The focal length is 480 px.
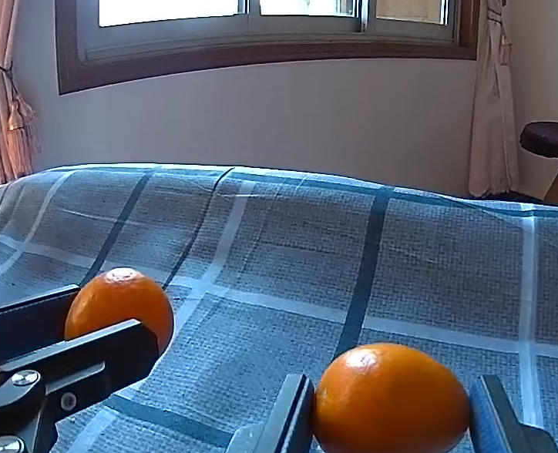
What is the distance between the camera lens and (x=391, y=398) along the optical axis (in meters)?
0.10

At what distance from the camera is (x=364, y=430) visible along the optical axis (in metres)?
0.10

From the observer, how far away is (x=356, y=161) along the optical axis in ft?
5.90

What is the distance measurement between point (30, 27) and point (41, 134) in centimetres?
26.8

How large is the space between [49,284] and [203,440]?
0.22 meters

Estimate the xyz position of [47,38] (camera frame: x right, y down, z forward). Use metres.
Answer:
(-0.597, -0.461, 1.011)

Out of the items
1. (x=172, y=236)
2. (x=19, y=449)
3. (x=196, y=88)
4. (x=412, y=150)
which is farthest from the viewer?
(x=412, y=150)

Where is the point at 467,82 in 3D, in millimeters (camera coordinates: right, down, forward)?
(882, -717, 2096)

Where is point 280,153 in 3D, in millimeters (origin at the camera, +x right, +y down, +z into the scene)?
(2, -241, 1571)

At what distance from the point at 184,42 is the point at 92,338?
1331mm

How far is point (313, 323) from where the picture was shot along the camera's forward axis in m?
0.28

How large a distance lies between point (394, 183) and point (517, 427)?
1951 millimetres

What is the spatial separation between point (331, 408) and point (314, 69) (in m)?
1.56

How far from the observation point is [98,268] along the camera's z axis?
1.170ft

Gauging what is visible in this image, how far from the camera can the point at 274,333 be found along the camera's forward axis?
277 millimetres

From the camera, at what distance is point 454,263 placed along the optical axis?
0.29m

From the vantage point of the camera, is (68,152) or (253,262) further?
(68,152)

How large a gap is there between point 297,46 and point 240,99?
273 millimetres

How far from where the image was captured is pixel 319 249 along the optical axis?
1.054ft

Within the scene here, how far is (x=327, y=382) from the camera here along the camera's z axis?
0.11 meters

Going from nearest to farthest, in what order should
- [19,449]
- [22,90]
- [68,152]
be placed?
[19,449]
[22,90]
[68,152]

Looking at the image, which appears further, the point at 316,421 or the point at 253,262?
the point at 253,262

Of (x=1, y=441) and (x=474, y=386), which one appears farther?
(x=474, y=386)
